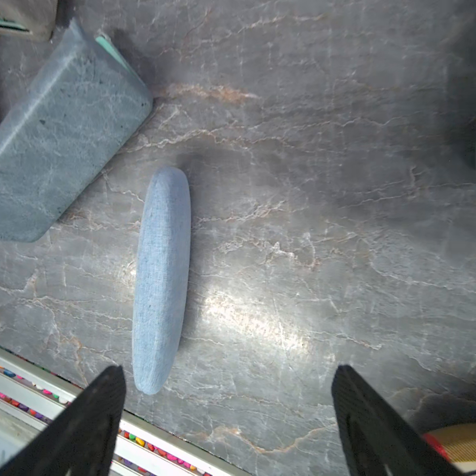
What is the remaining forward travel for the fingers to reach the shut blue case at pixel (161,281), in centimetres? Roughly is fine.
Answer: 8 cm.
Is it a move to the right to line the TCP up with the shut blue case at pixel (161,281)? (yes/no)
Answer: No.
